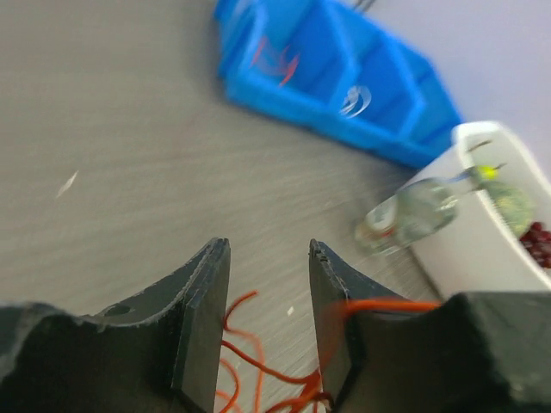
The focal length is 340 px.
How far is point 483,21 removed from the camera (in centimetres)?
65.0

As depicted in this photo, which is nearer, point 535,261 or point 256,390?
point 256,390

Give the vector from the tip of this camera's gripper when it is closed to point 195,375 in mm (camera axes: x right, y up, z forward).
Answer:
(-16, -22, -68)

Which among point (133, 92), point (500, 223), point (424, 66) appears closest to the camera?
point (133, 92)

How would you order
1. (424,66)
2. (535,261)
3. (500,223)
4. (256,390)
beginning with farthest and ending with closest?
(424,66)
(535,261)
(500,223)
(256,390)

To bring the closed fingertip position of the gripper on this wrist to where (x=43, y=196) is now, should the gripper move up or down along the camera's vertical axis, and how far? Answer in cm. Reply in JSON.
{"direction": "up", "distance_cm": 2.8}

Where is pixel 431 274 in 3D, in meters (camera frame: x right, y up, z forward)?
(0.230, -0.098, 0.497)

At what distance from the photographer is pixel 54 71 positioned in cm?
33.1

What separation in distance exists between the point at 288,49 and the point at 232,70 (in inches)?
8.41

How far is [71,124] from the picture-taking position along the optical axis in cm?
31.4

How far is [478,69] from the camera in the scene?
67.1 centimetres

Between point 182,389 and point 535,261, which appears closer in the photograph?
point 182,389

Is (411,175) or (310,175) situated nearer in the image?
(310,175)

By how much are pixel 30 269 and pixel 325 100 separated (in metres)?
0.397

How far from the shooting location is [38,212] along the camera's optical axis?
0.262 metres

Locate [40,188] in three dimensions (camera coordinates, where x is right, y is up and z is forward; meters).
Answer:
(-0.192, 0.017, 0.271)

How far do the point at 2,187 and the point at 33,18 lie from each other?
20.6cm

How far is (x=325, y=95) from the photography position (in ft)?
1.581

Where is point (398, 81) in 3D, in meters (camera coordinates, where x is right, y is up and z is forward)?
(0.207, 0.216, 0.571)

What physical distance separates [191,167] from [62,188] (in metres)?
0.126

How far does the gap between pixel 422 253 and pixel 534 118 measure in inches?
14.72

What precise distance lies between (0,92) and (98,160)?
3.80 inches

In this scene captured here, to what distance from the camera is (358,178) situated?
53.9 cm

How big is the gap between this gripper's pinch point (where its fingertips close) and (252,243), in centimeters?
21.5

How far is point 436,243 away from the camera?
474mm

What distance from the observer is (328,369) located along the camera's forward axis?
98 mm

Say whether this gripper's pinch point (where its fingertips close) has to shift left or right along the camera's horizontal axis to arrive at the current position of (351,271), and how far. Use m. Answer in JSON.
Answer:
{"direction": "right", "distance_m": 0.027}
